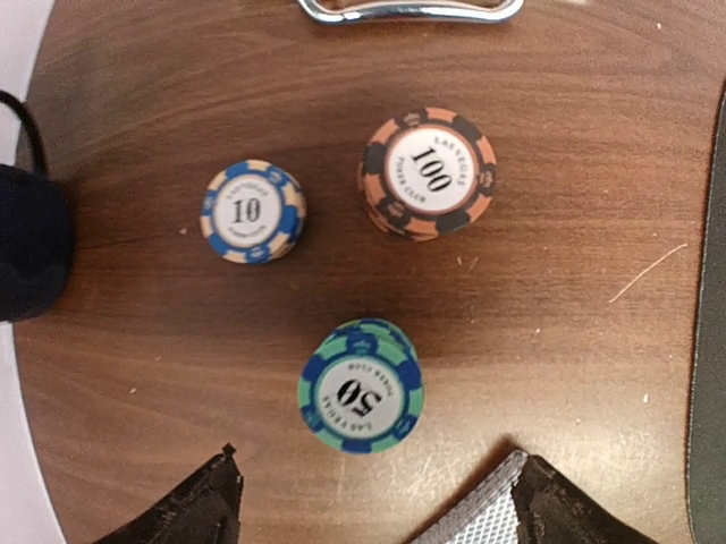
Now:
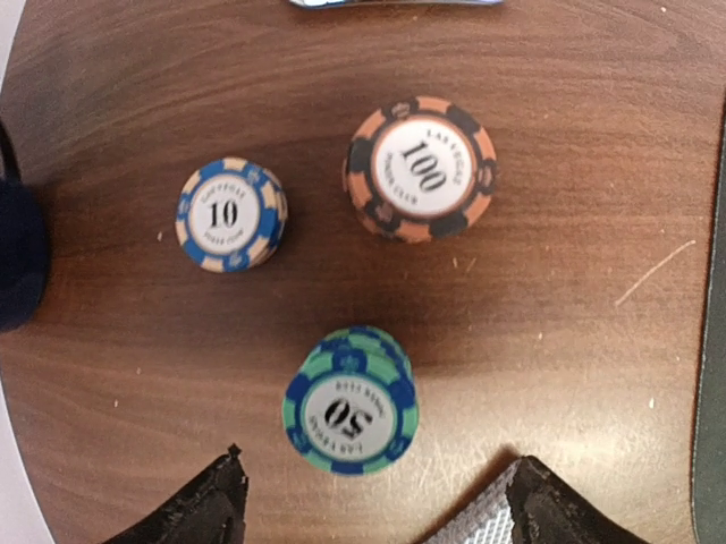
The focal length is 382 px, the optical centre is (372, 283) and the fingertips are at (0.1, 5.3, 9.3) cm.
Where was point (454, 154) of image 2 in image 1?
[458, 159]
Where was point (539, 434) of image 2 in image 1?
[537, 425]
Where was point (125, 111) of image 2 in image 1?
[151, 114]
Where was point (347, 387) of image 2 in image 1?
[359, 368]
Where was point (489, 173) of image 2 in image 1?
[490, 177]
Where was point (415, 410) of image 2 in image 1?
[421, 391]
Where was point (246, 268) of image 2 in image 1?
[267, 260]
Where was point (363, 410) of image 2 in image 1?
[373, 390]
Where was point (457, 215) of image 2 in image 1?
[461, 213]
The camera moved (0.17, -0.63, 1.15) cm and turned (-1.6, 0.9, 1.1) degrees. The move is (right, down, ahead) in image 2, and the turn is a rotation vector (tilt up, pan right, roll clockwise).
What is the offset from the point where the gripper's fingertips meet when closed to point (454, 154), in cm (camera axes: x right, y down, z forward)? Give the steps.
In image 1: (458, 159)
Lens distortion: small
Without the rotation = (458, 159) rotated by (1.6, -0.9, -1.1) degrees = (450, 146)
Parallax in y = 146 - 154 = -8 px, too small to triangulate
Depth by eye ~ 9.7 cm
Right of the camera ~ 2.2 cm
Down from the camera ~ -3.4 cm
From the fingertips = (right, down, depth) - fingertips = (2.2, -3.4, 9.7) - (0.1, 5.3, 9.3) = (2.1, -8.7, 0.4) cm
Between the fingers? no
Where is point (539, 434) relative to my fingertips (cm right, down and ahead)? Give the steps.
In image 1: (537, 425)
Lens distortion: too large to triangulate
Depth by eye ~ 14.1 cm
Right of the camera ~ 7.0 cm
Down from the camera ~ 6.3 cm
From the fingertips = (right, down, depth) - fingertips = (7.0, 6.3, 14.1) - (0.1, 5.3, 9.3) = (6.9, 1.0, 4.8) cm
Between the fingers? no
